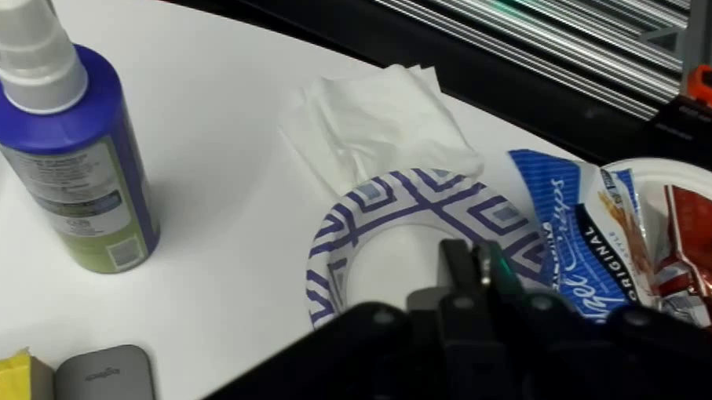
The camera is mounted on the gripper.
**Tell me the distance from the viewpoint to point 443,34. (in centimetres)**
about 45.1 centimetres

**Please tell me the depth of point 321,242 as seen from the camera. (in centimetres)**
about 32.5 centimetres

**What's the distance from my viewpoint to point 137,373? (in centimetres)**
about 30.0 centimetres

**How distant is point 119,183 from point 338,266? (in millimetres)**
about 133 millimetres

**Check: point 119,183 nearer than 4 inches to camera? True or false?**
false

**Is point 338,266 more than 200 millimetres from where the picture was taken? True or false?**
true

